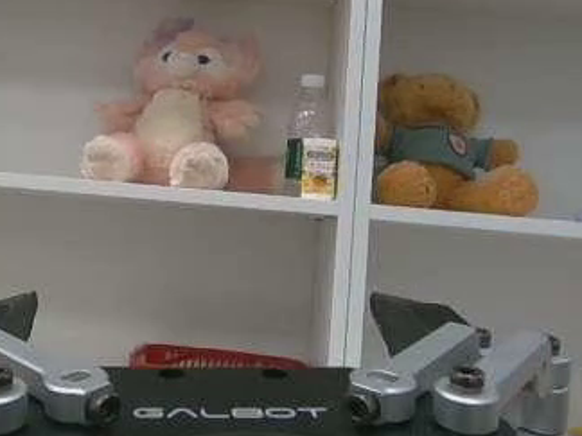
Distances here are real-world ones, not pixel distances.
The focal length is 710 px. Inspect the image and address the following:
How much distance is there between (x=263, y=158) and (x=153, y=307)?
0.947 ft

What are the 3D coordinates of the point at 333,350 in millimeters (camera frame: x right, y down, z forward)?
(46, 156, 878)

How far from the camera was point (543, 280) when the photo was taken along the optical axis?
114.0cm

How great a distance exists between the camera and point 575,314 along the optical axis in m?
1.142

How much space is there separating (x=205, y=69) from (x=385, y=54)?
0.989ft

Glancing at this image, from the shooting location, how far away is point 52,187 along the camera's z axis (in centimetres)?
85.2

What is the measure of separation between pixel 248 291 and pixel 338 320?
0.261m

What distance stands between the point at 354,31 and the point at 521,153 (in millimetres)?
391

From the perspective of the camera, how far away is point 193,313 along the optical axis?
3.617 ft

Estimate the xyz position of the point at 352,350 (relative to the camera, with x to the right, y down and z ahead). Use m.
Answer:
(0.069, 0.155, 0.875)

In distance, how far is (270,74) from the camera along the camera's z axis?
43.83 inches

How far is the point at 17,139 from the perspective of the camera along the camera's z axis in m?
1.084

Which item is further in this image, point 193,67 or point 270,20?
point 270,20

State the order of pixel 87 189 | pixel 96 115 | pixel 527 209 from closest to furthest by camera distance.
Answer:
pixel 87 189 → pixel 527 209 → pixel 96 115

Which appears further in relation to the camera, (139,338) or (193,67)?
(139,338)

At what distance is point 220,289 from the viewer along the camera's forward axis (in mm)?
1106

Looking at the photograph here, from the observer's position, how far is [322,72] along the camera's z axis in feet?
3.675

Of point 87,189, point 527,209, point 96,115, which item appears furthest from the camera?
point 96,115

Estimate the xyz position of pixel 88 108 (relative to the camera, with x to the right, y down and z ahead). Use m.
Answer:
(-0.323, -0.175, 1.092)

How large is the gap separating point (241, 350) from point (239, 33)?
49.7 cm

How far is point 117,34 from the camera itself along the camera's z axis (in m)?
1.097

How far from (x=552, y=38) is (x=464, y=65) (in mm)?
141

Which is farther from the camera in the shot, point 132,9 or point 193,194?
point 132,9
